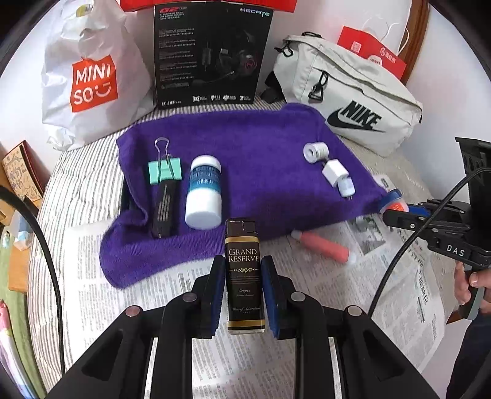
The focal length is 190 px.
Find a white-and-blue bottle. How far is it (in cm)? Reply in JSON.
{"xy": [204, 191], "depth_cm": 17.8}
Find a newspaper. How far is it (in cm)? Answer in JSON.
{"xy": [88, 271], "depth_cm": 14.8}
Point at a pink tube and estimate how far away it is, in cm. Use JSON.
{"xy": [322, 245], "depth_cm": 19.3}
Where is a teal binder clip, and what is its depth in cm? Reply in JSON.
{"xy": [164, 171], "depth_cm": 21.4}
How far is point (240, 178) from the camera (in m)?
0.238
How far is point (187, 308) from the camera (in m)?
0.070
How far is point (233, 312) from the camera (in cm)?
10.2
